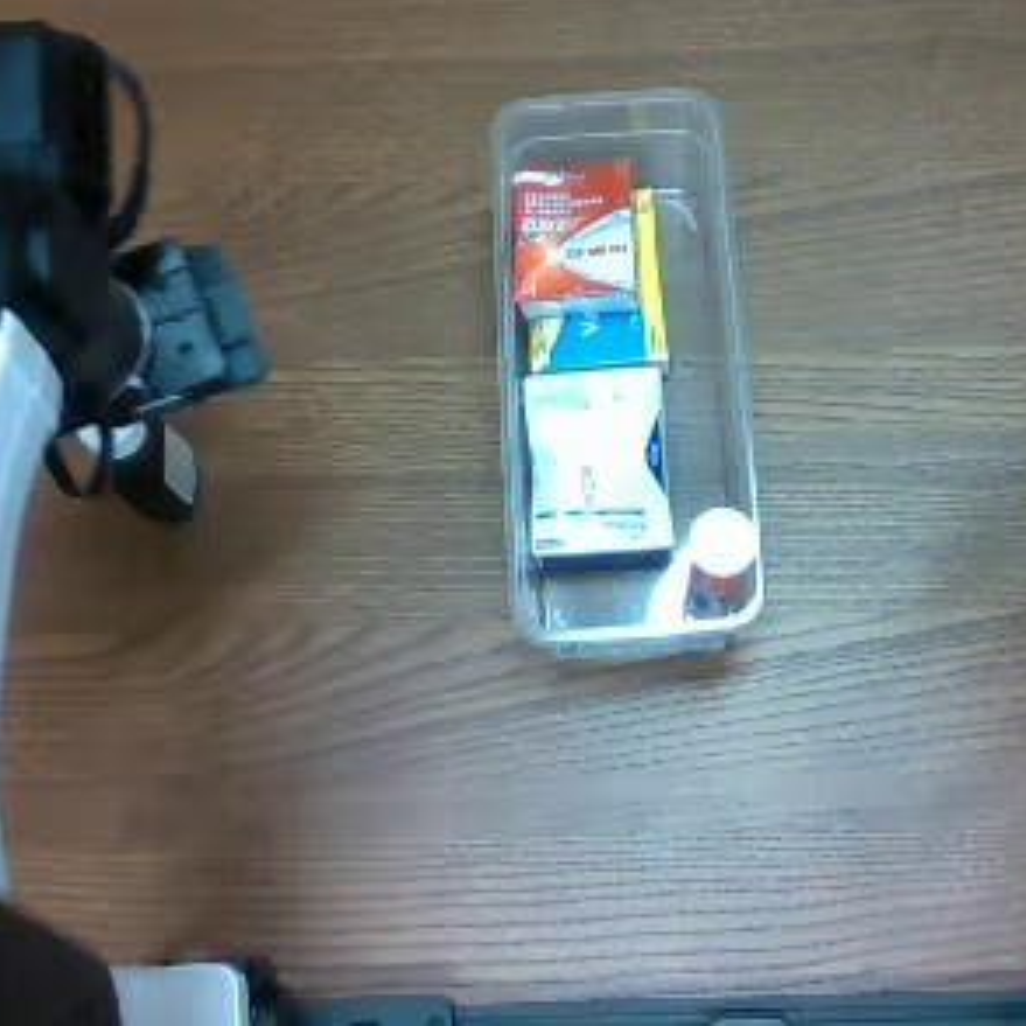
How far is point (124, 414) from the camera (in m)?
0.68
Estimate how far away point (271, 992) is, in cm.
70.5
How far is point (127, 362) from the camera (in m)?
0.64
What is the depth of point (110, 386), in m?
0.64
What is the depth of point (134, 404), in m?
0.68
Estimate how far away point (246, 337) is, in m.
0.71
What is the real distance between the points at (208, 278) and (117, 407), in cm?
7.5
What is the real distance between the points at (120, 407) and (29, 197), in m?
0.18
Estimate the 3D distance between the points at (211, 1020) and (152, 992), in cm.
6.3
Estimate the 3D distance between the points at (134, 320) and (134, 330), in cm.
0.4
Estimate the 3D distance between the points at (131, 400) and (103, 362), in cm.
6.9
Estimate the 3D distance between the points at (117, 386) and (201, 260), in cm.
8.9
